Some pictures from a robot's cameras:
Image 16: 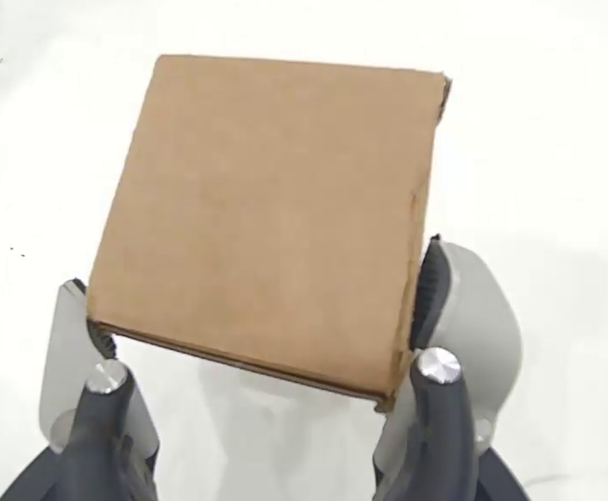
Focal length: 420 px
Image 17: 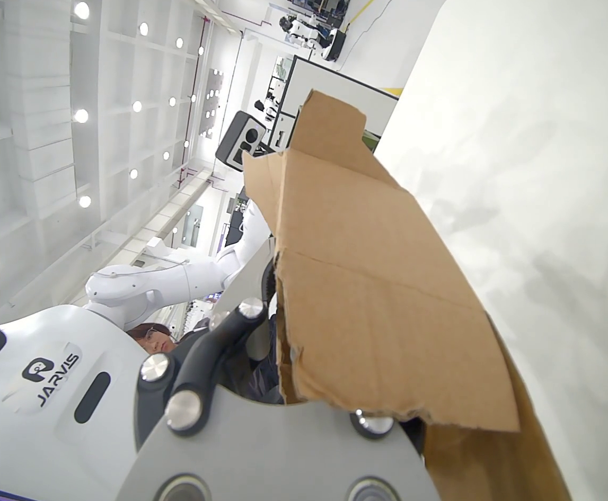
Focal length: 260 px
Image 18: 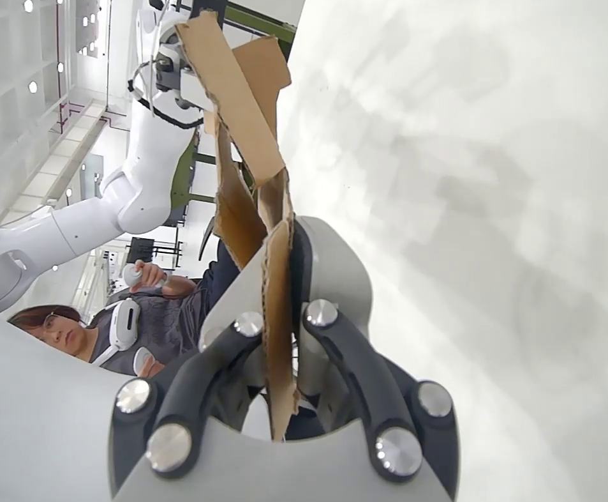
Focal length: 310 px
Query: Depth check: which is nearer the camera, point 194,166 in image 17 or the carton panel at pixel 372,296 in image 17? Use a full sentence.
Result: Point 194,166 in image 17 and the carton panel at pixel 372,296 in image 17 differ in depth, and the closer of them is the carton panel at pixel 372,296 in image 17.
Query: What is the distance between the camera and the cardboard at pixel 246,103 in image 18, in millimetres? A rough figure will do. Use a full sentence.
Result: The range from the camera to the cardboard at pixel 246,103 in image 18 is 115 mm.
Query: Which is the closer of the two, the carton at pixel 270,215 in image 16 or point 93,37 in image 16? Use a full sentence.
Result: The nearer to the camera, of the carton at pixel 270,215 in image 16 and point 93,37 in image 16, is the carton at pixel 270,215 in image 16.
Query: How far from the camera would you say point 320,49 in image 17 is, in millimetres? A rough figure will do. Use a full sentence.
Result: Point 320,49 in image 17 lies at roughly 4106 mm from the camera.
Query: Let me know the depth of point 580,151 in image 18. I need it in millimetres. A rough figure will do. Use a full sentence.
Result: Point 580,151 in image 18 lies at roughly 149 mm from the camera.
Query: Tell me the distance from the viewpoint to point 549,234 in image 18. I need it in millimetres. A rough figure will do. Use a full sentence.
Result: The z-distance from the camera to point 549,234 in image 18 is 163 mm.
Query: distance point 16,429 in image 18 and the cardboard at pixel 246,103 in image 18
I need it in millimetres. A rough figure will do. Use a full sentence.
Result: The 3D distance between point 16,429 in image 18 and the cardboard at pixel 246,103 in image 18 comes to 446 mm.
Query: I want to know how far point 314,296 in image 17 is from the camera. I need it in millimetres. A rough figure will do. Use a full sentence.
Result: The distance from the camera to point 314,296 in image 17 is 72 mm.
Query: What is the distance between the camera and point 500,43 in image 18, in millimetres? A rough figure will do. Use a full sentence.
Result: The scene depth at point 500,43 in image 18 is 190 mm.
